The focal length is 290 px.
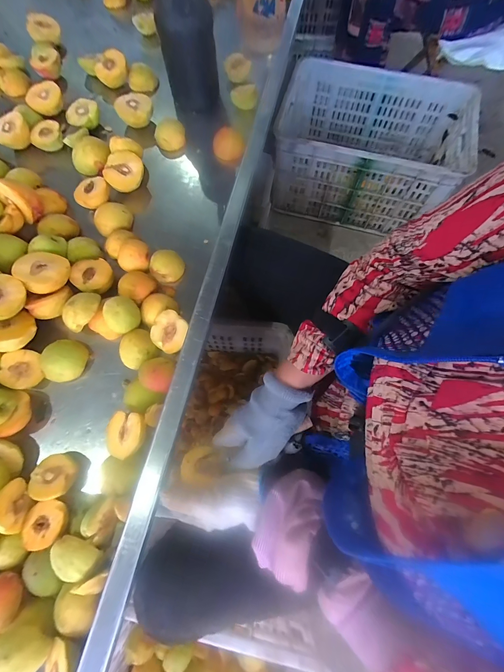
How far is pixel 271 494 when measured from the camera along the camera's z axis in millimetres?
295

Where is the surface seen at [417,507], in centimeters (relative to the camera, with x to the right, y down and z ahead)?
(10.8, 11.3, 19.0)

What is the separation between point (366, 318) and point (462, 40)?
2.676ft

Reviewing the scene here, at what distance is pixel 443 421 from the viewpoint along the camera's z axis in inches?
7.80

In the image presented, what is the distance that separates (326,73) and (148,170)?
1.734ft

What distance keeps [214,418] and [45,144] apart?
0.63 metres

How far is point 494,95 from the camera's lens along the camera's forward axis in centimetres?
88.3

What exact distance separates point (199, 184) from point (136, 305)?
26.8 cm

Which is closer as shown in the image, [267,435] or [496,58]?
[267,435]

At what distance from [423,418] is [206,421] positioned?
53.5 cm

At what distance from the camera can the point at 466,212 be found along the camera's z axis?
0.708 ft

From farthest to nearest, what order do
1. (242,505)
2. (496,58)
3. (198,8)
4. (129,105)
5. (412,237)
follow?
(496,58), (129,105), (198,8), (242,505), (412,237)

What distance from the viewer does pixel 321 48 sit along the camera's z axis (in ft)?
2.44

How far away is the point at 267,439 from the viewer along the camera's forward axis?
1.021 feet

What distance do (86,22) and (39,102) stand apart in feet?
1.06

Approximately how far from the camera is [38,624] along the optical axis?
0.31m

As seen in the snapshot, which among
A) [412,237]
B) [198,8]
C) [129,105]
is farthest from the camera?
[129,105]

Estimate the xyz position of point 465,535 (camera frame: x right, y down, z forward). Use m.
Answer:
(0.122, 0.115, 0.167)

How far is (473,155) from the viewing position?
68.7 centimetres

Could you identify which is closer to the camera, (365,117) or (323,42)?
(323,42)

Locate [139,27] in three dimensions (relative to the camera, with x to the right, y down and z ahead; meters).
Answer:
(-0.258, -0.704, 0.662)

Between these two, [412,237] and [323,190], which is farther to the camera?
[323,190]

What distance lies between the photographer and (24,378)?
40.3 cm
